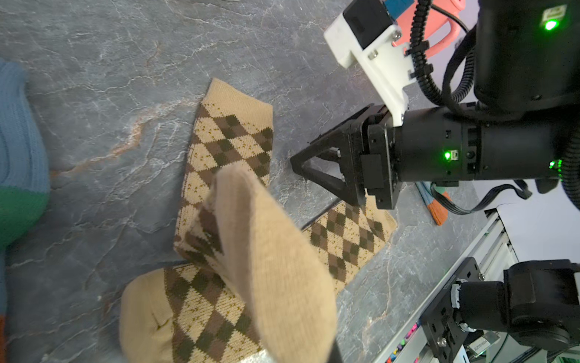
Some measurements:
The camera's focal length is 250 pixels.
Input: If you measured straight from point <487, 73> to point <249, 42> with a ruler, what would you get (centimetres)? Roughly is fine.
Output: 24 centimetres
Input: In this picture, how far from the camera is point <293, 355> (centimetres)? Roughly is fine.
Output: 7 centimetres
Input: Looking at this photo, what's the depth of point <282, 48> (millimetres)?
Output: 326 millimetres
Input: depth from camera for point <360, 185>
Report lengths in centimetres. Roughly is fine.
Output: 21 centimetres
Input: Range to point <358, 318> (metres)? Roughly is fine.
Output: 0.26 metres
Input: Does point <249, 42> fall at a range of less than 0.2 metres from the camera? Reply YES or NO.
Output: NO
